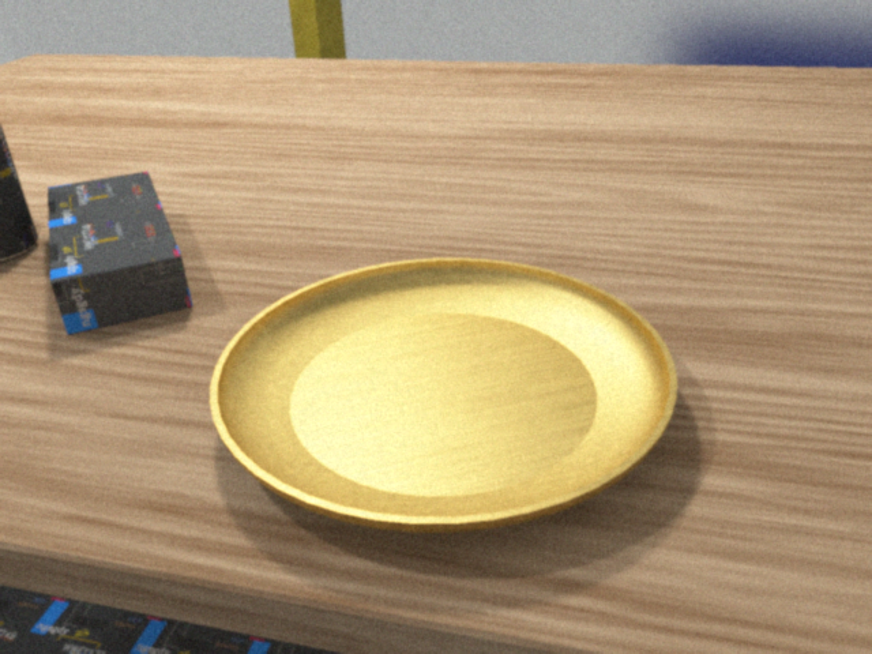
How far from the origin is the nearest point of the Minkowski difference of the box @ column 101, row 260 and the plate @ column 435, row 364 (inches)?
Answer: 3 inches
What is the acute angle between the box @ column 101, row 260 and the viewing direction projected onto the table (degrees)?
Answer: 23°
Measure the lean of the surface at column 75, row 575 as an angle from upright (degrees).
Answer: 0°
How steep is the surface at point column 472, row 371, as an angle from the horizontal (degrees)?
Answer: 0°
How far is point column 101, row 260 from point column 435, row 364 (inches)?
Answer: 9 inches
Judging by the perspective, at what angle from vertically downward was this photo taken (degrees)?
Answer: 59°
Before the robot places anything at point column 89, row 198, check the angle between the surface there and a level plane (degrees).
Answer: 0°
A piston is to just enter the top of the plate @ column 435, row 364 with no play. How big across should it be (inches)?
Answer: 9 inches
